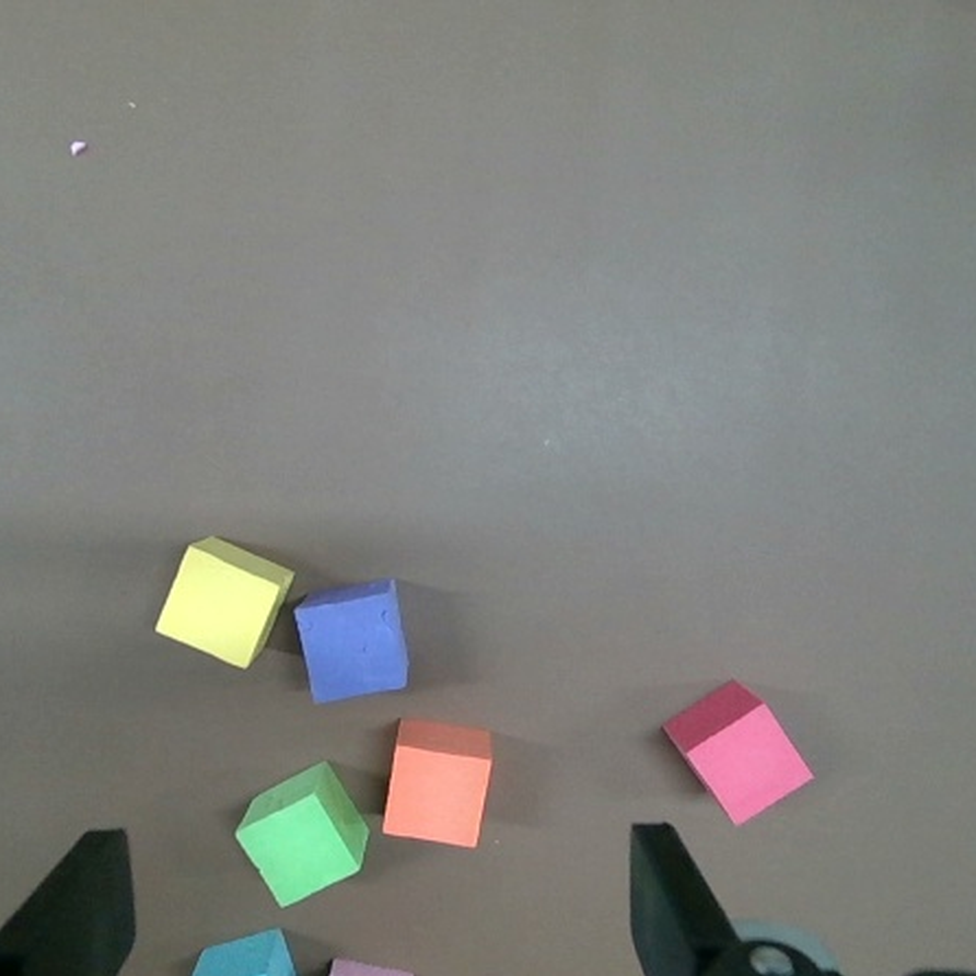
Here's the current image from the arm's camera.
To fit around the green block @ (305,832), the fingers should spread 2.9 inches.
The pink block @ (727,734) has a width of 2.3 inches.
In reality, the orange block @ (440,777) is 2.3 inches wide.
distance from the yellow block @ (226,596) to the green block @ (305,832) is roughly 6.3 inches
